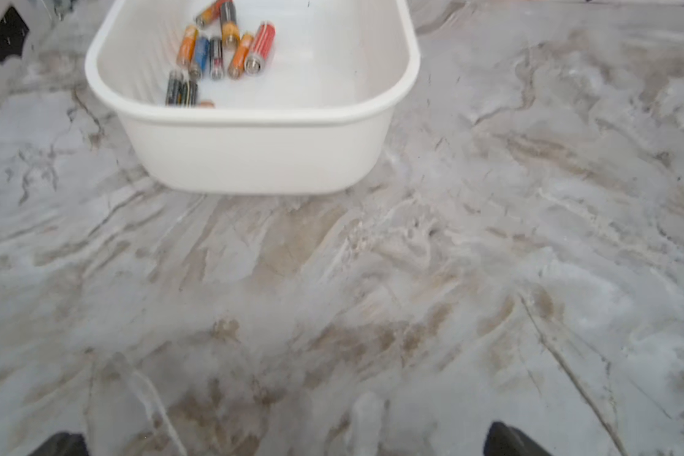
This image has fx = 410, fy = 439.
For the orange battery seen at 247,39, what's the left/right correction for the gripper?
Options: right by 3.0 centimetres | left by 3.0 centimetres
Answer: left by 3.0 centimetres
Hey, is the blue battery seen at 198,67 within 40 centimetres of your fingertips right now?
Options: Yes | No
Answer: Yes
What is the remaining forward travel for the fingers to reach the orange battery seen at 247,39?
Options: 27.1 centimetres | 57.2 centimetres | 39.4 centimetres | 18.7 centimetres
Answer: 27.1 centimetres
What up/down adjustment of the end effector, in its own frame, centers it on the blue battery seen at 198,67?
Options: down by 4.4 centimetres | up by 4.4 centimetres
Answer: up by 4.4 centimetres
